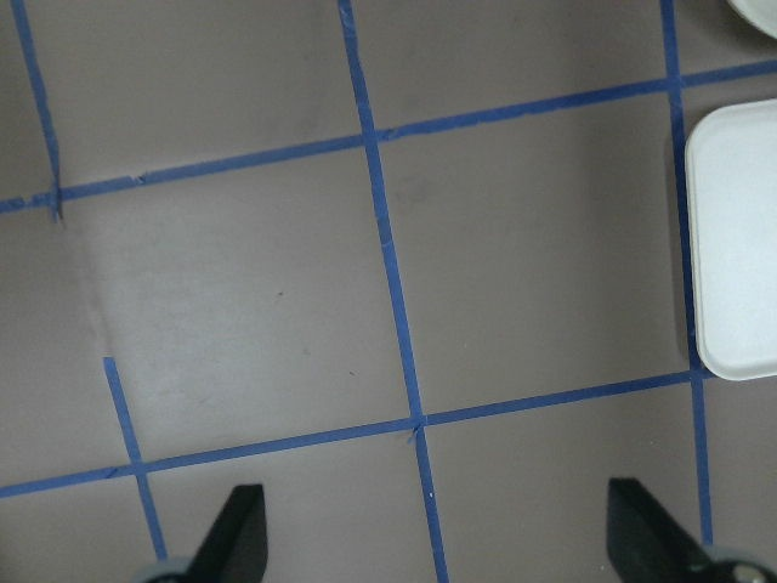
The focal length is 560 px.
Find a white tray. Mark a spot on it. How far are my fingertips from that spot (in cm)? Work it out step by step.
Where the fingertips would meet: at (433, 498), depth ≈ 16.0 cm
White tray: at (732, 145), depth ≈ 44.1 cm
Ahead = object depth - fingertip depth = 44.1 - 16.0 = 28.1 cm
Right of the fingertips ≈ 25.5 cm
Down from the fingertips ≈ -17.3 cm
Distance = √(ahead² + right² + down²) = √(28.1² + 25.5² + (-17.3)²) = 41.7 cm
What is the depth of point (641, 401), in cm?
48.0
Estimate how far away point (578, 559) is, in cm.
50.7
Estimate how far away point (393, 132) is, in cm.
44.0
